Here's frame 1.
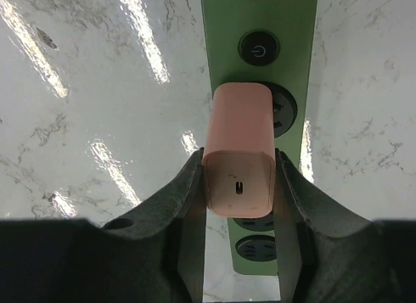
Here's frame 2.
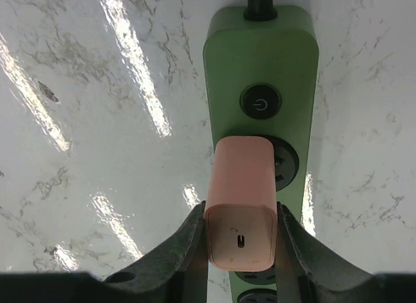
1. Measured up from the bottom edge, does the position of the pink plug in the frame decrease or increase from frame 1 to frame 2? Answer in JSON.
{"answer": "decrease"}
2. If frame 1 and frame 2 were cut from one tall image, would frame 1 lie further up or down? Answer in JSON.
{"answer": "down"}
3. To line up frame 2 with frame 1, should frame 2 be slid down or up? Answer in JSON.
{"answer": "up"}
